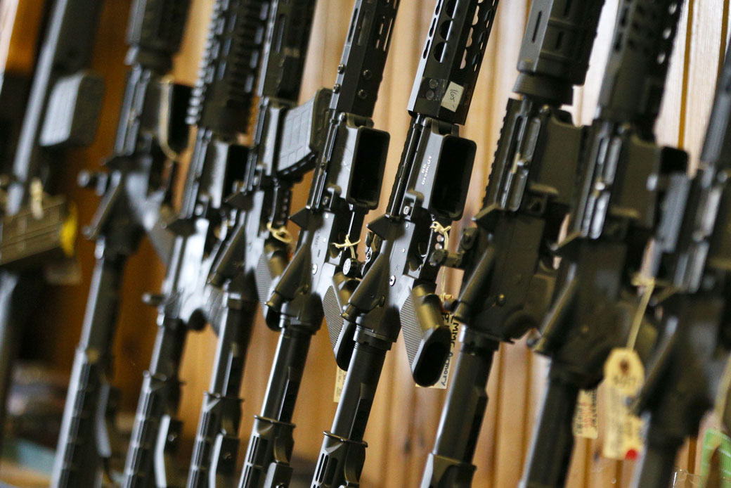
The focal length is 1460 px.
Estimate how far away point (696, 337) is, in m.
1.115
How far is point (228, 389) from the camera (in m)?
1.558
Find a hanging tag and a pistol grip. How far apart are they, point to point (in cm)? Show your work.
Hanging tag: pixel (619, 404), depth ≈ 115.1 cm
Pistol grip: pixel (424, 335), depth ≈ 129.3 cm
Offset across the image ≈ 15.4 cm
Depth offset = 129.3 - 115.1 = 14.2 cm
Total distance = √(offset across the image² + depth offset²) = √(15.4² + 14.2²) = 20.9 cm
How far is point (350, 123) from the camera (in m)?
1.443
